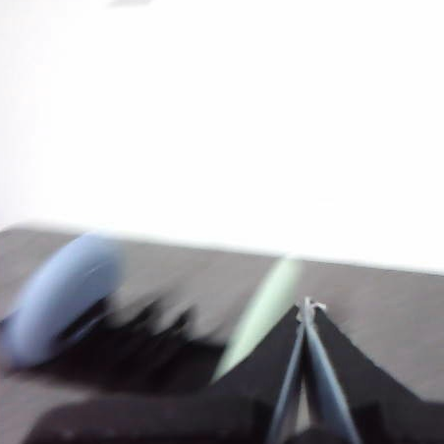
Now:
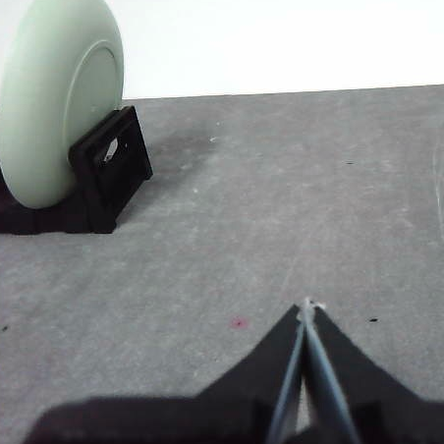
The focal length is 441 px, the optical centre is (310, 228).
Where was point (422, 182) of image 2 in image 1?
out of view
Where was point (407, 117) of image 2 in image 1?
out of view
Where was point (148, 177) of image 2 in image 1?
hidden
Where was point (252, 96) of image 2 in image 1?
[383, 266]
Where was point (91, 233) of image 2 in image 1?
hidden
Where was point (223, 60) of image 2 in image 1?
[363, 236]
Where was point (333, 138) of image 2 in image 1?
out of view
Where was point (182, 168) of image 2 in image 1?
hidden
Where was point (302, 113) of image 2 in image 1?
[424, 300]
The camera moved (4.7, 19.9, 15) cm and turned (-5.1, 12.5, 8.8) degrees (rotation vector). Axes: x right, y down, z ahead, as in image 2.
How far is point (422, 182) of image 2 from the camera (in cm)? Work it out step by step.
In image 1: out of view, so can't triangulate
Estimated depth ≈ 44.0 cm
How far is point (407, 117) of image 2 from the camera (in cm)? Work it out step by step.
In image 1: out of view, so can't triangulate
Estimated depth ≈ 59.5 cm
